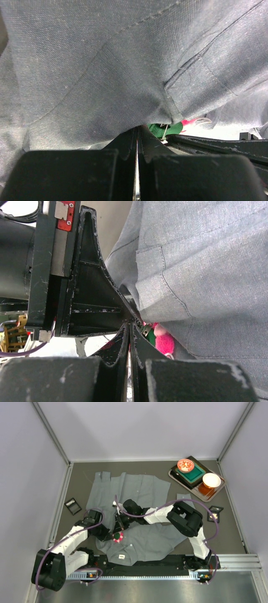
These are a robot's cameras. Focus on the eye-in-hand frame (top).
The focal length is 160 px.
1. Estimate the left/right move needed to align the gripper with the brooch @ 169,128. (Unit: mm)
29 right
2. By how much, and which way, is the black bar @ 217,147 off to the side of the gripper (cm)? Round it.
6 right
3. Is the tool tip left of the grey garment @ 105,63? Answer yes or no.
no
